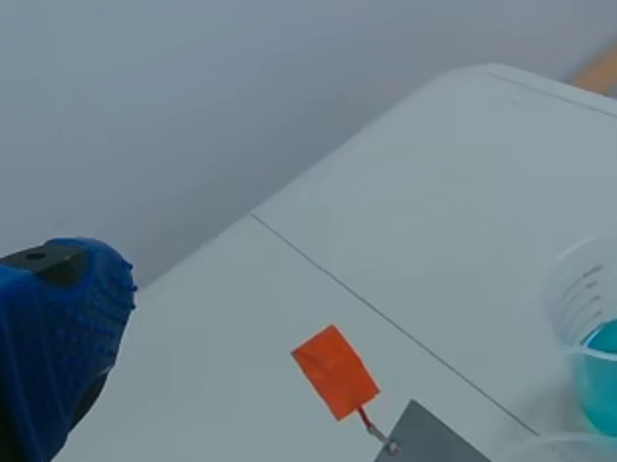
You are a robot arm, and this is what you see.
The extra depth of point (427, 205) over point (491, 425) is 176 mm.
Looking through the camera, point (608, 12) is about 980 mm away.
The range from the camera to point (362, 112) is 866 mm.
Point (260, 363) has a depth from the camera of 558 mm.
